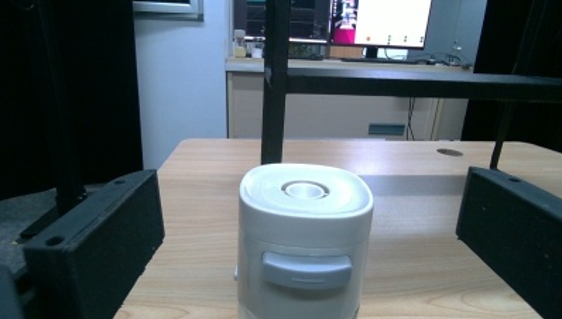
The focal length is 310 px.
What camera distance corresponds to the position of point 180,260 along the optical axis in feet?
0.91

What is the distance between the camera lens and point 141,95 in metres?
1.60

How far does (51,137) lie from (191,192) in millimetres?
1164

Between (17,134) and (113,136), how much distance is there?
1.193 feet

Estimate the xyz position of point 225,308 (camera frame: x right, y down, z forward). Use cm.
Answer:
(-4.1, 11.0, 22.6)

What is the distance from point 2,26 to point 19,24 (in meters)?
0.07

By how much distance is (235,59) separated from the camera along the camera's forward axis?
1.64 meters

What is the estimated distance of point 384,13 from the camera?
6.180ft

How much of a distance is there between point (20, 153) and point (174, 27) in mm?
878

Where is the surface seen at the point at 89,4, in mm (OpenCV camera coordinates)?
(-807, -653, 1272)

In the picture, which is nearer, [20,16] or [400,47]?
[20,16]

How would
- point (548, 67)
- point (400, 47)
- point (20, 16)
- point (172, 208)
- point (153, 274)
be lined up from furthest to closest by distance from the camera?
point (400, 47)
point (548, 67)
point (20, 16)
point (172, 208)
point (153, 274)

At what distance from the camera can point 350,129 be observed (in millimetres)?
1796

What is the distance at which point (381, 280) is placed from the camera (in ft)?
0.82

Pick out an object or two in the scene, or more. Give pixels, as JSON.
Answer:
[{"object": "container", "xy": [305, 216]}]

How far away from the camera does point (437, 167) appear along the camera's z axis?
52.5cm

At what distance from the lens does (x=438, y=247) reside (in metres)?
0.29

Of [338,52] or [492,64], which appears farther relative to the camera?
[338,52]
